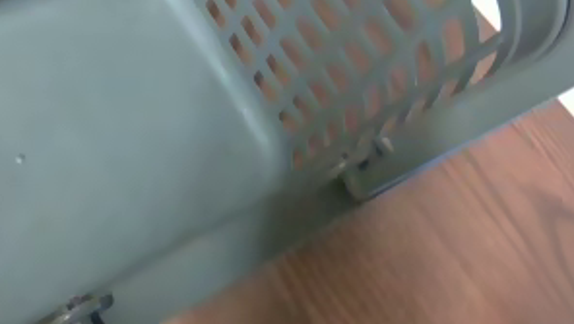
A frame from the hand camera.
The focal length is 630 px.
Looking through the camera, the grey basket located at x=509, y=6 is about 0.30 m away.
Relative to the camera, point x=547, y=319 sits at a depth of 0.56 m.
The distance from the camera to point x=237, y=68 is 0.52 m.
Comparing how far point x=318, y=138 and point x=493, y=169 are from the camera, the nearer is point x=318, y=138.
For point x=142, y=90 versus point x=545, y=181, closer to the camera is point x=142, y=90.
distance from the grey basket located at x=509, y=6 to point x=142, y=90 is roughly 0.28 m
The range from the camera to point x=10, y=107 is 0.44 m.
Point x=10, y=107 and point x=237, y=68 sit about 0.18 m from each other.
